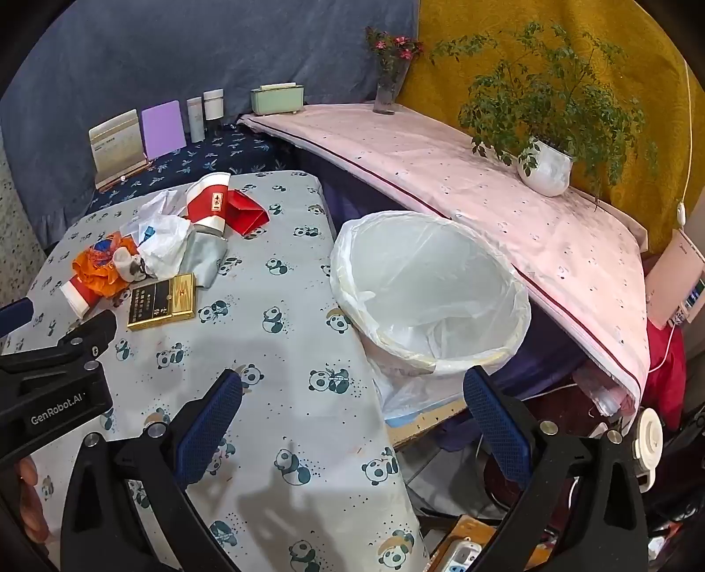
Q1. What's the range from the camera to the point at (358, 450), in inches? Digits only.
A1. 7.7

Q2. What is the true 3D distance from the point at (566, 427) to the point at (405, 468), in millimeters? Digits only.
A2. 562

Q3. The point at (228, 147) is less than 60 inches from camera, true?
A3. yes

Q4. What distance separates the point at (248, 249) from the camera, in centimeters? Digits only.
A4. 34.8

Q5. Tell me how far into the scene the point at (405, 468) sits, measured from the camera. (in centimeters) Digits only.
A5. 80.4

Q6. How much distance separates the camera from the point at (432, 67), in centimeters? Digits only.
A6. 81.1

